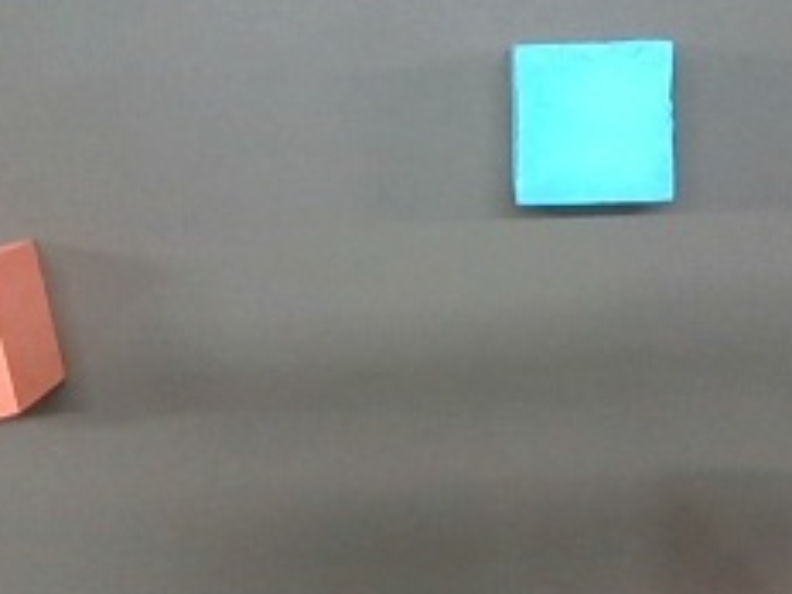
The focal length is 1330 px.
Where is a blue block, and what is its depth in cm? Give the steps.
Location: (592, 121)
Opposite edges: (592, 42), (592, 209)
Span in pixels = 209 − 42 = 167 px
True span ≈ 6.3 cm
Distance from the camera = focal length × true span / span in pixels = 1330 × 6.3 / 167 = 50.2 cm
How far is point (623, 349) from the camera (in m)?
0.569
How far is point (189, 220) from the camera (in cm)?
56.6
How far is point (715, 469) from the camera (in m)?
0.575
